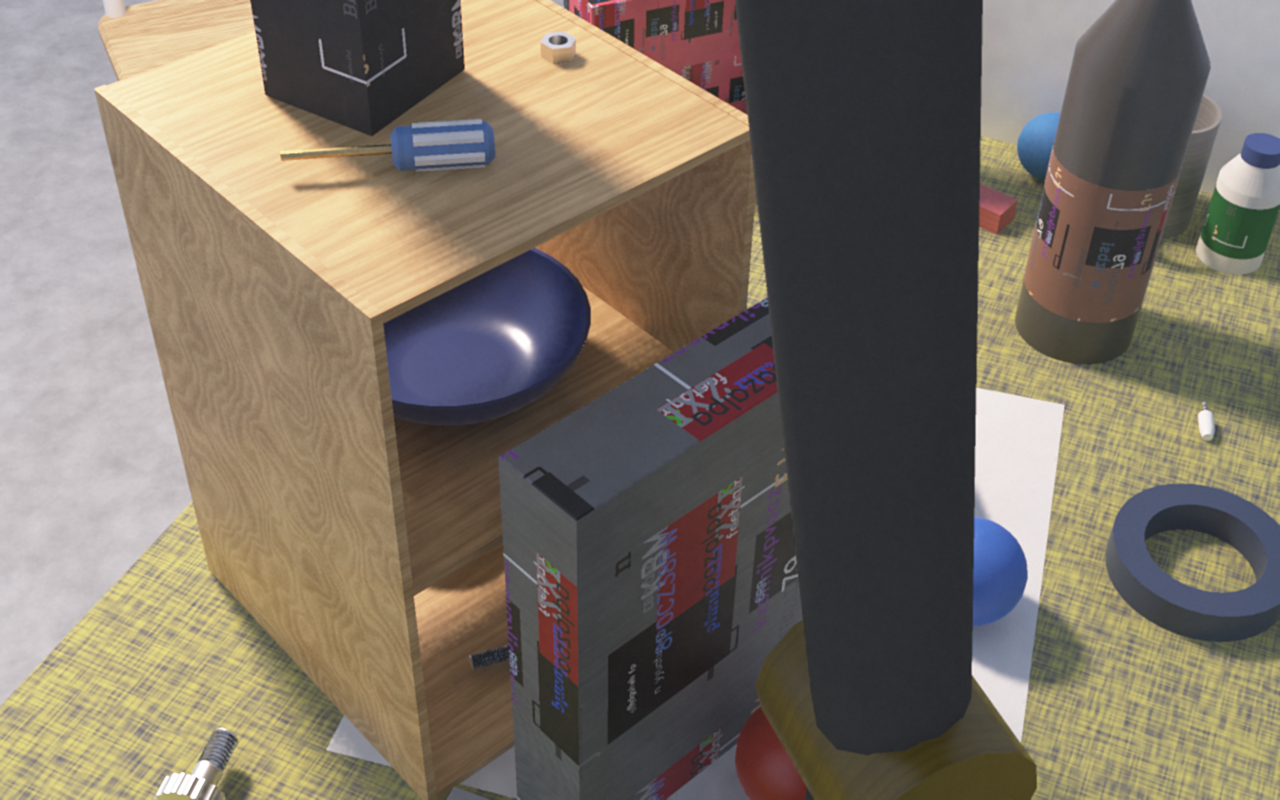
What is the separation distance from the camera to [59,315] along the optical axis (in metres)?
2.50

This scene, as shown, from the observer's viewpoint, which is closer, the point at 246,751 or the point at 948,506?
the point at 948,506

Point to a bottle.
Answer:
(1243, 208)

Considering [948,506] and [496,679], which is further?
[496,679]

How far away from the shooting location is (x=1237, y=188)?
1234 millimetres

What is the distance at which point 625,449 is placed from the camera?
0.72 metres

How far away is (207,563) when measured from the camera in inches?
40.29

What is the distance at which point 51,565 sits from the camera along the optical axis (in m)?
2.12

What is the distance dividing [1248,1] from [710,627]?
739 mm

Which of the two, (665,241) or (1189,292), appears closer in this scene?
(665,241)

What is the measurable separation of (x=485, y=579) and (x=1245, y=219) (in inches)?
25.95

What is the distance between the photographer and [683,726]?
0.87 m

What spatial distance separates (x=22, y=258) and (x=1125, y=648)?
2.11 meters

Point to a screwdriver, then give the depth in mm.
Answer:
(423, 146), 731 mm

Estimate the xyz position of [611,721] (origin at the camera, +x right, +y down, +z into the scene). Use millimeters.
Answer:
(-14, 161, 809)

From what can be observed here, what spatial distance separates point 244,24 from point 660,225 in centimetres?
156.6

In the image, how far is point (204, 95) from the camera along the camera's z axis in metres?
0.79

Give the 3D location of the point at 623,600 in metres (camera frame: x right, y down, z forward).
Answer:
(-0.008, 0.094, 0.754)

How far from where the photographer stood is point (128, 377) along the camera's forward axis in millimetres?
2399
